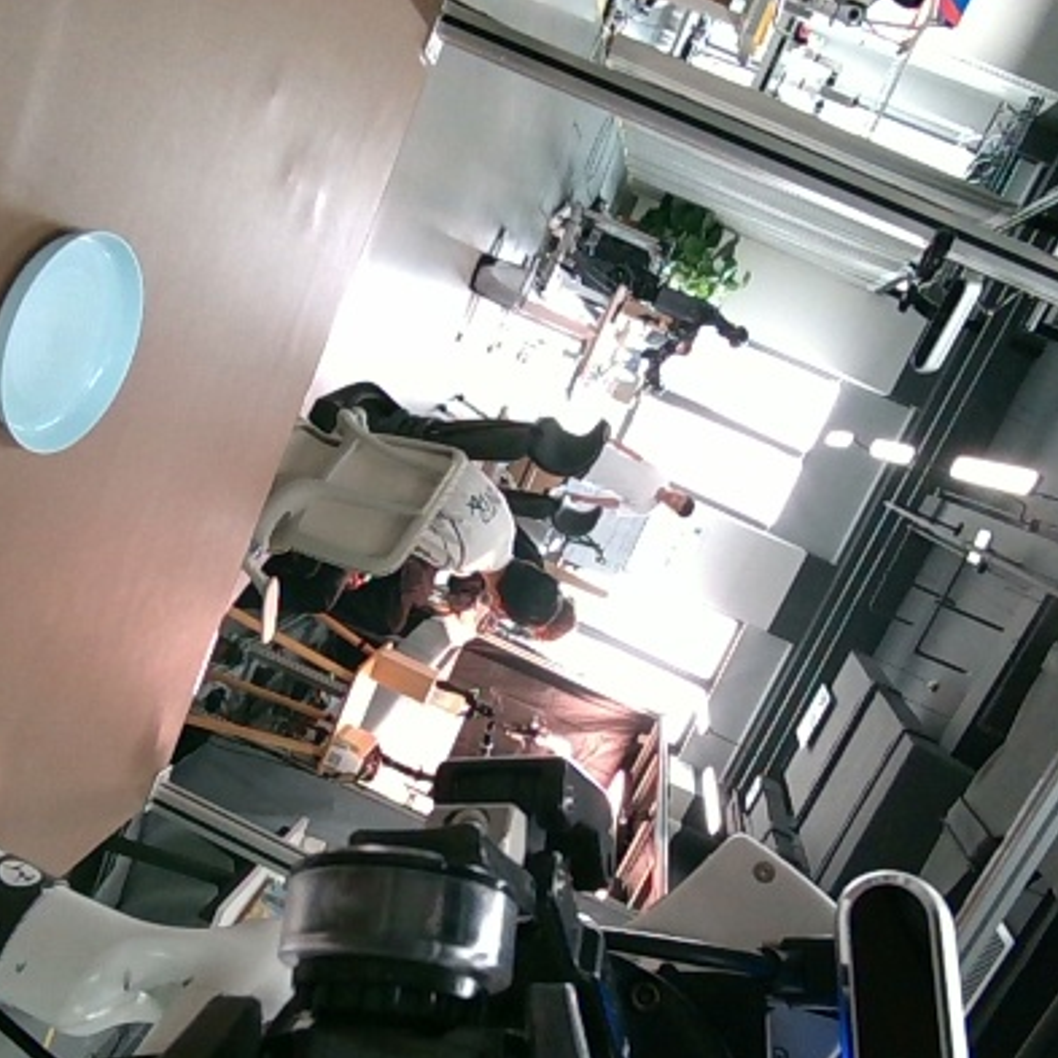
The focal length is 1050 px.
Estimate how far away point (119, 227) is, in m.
0.850
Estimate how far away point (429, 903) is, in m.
0.164
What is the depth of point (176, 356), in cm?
104.6
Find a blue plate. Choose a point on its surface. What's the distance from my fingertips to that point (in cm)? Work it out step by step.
Where the fingertips would meet: at (387, 1043), depth: about 16.4 cm
Blue plate: at (63, 340), depth: about 83.1 cm
Forward = object depth - fingertip depth = 83.1 - 16.4 = 66.7 cm
Right of the fingertips: about -30.1 cm
Down from the fingertips: about -30.9 cm
Distance = sqrt(forward^2 + right^2 + down^2) = sqrt(66.7^2 + (-30.1)^2 + (-30.9)^2) = 79.4 cm
